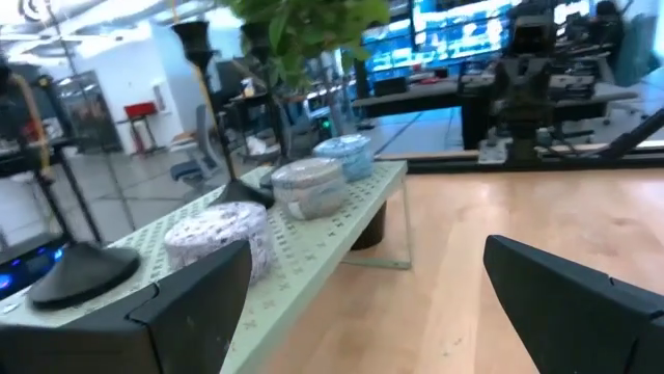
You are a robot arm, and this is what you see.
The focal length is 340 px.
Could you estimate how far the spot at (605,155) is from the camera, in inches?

24.1 inches

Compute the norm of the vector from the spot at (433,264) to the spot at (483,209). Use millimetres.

179 millimetres

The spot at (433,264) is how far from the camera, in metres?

0.425 metres

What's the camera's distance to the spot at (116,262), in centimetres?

23.3 centimetres

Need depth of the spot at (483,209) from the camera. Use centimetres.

54.4 centimetres

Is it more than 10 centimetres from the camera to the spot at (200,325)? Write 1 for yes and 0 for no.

0

